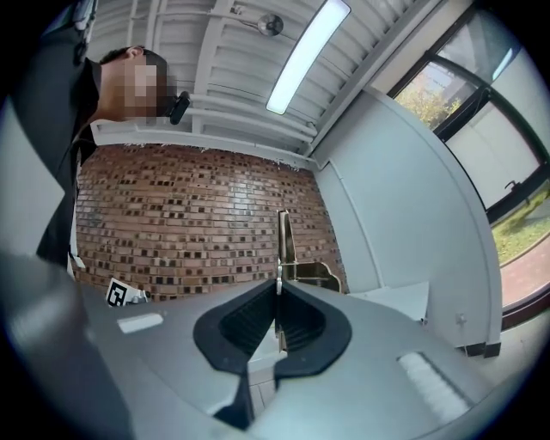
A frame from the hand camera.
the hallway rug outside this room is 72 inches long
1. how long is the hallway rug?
72 inches
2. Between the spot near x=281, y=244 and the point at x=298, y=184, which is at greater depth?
The point at x=298, y=184, I'd say.
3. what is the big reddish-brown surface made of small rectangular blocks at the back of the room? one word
wall
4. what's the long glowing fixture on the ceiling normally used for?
lighting the room
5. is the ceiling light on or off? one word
on
